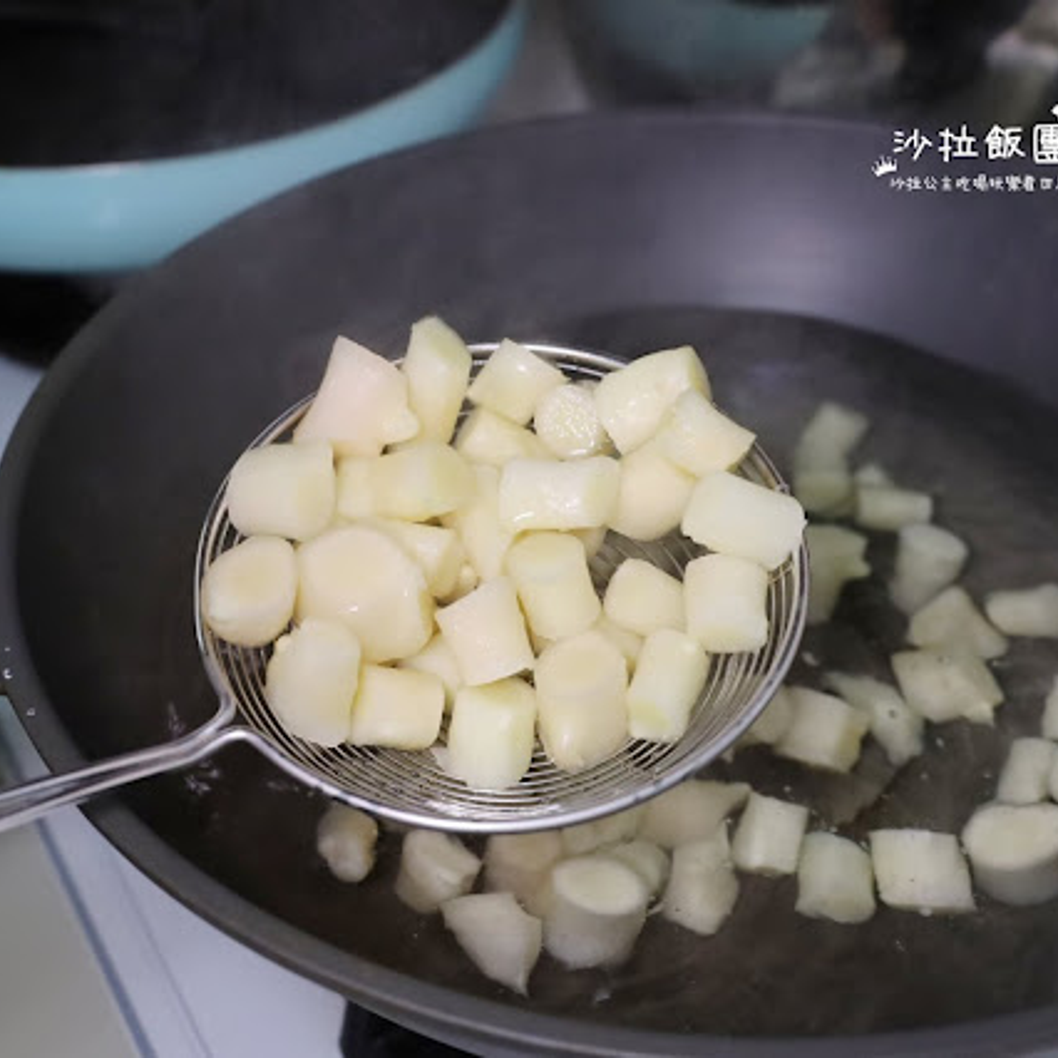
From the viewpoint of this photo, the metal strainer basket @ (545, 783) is 0.50 m away.
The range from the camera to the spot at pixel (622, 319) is 0.64 m.
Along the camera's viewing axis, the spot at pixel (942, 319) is 0.63 m out.
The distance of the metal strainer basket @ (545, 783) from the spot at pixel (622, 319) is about 0.18 m.
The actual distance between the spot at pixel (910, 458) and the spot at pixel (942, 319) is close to 0.05 m.
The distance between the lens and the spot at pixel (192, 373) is 0.57 m.
